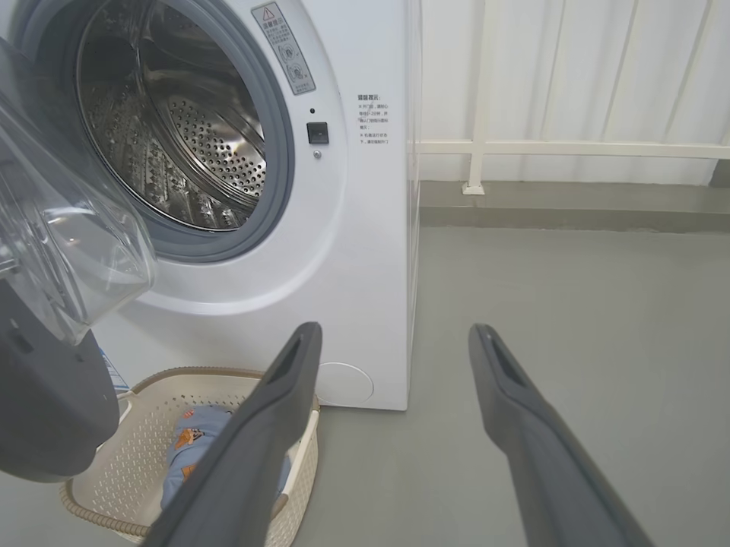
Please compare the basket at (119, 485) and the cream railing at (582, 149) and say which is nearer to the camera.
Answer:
The basket.
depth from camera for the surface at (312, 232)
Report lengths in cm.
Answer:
44.4 centimetres.
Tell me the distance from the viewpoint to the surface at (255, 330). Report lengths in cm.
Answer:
52.8 centimetres.
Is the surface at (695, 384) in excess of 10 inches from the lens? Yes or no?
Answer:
Yes.
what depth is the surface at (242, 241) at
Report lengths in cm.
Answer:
47.0 centimetres.
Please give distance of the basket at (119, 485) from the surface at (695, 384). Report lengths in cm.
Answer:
86.0 centimetres.
